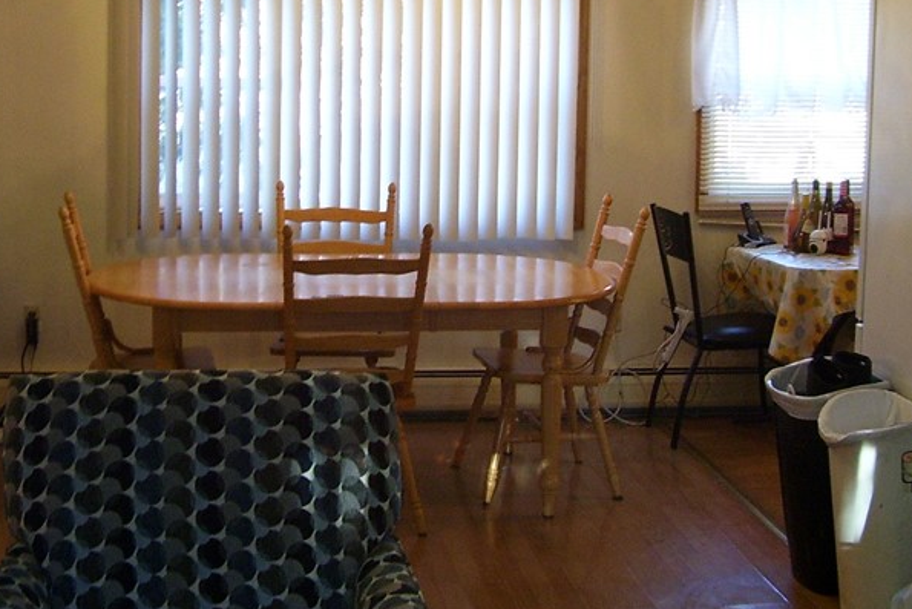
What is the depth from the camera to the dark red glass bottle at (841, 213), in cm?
628.6
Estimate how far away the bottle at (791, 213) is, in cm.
637.1
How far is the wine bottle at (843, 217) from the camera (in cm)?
628.6
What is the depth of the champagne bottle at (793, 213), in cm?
637.1
